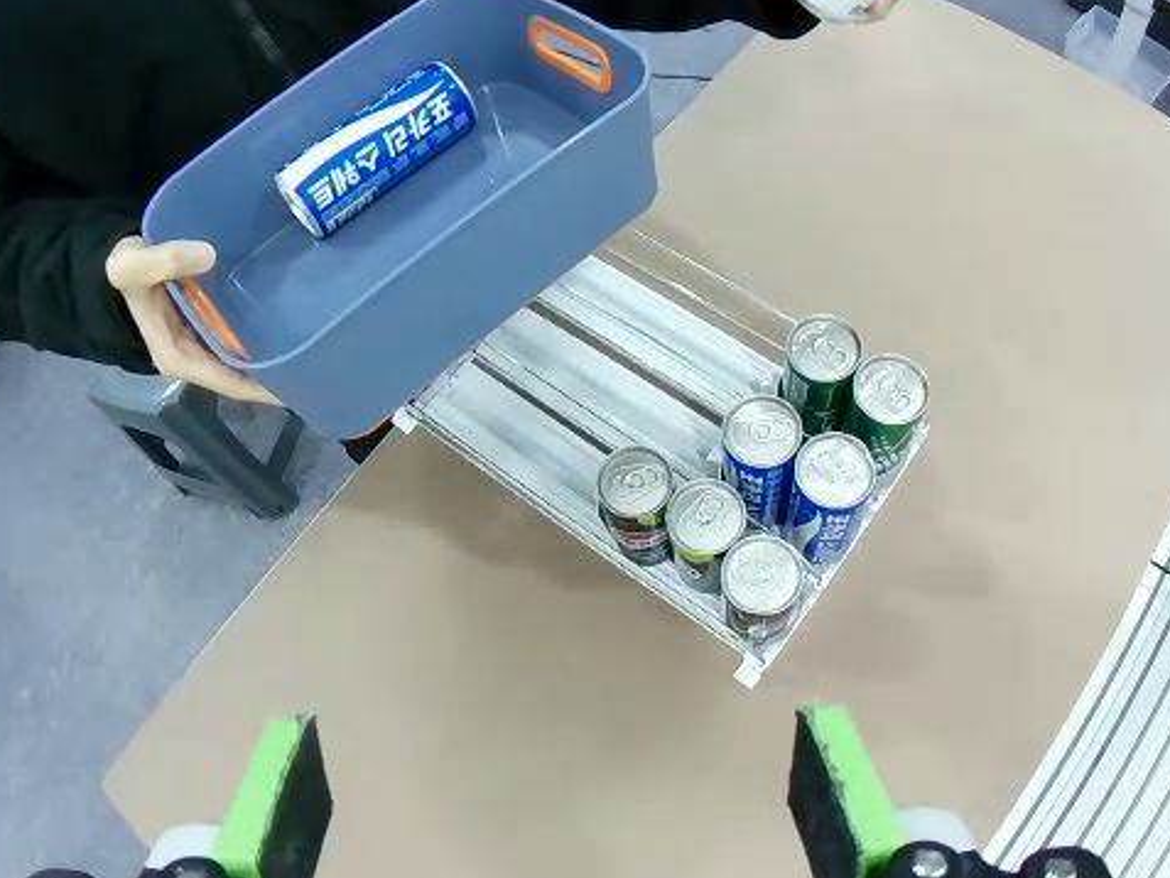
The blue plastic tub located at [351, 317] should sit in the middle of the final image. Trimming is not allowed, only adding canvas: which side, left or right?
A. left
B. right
A

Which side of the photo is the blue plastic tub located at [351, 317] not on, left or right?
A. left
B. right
B

